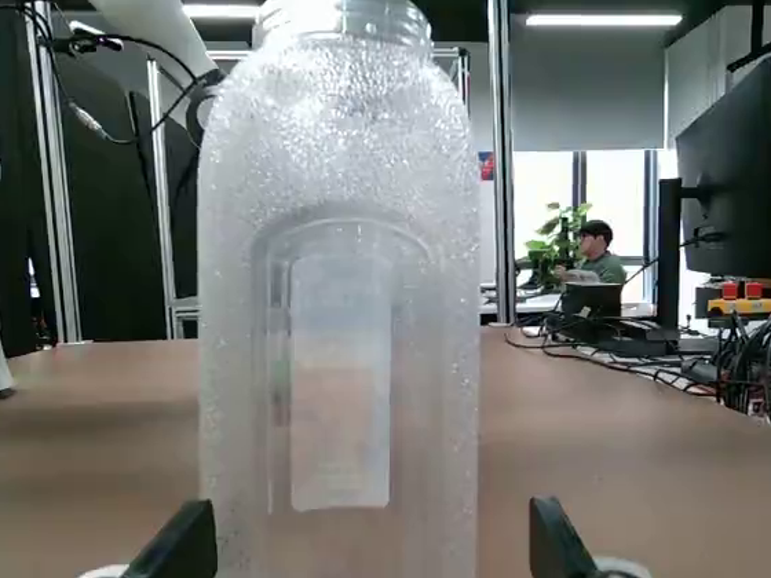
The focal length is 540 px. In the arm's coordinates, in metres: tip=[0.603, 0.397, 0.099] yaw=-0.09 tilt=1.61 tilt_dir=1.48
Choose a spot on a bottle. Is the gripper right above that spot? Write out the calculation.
Bottle: at (339, 164)
Going straight down, the gripper lands at: (377, 505)
Offset right in the image ≈ -0.006 m
Offset up in the image ≈ -0.010 m (measured in the arm's xy plane; from this camera angle, the point appears above the landing spot)
Image right, in the arm's axes = (cos(yaw), sin(yaw)) = (cos(-0.09), sin(-0.09)) = (0.996, -0.090)
Image up, in the arm's axes = (-sin(yaw), cos(yaw)) = (0.090, 0.996)
Move = offset right × image right + offset up × image up = -0.006 × (0.996, -0.090) + (-0.010) × (0.090, 0.996) = (-0.007, -0.009) m
New position = tip + move = (0.603, 0.397) + (-0.007, -0.009) = (0.596, 0.388) m
Length of the move = √((-0.007)² + (-0.009)²) = 0.011 m
Lined up (within 0.02 m)? 0.011 < 0.02, so yes
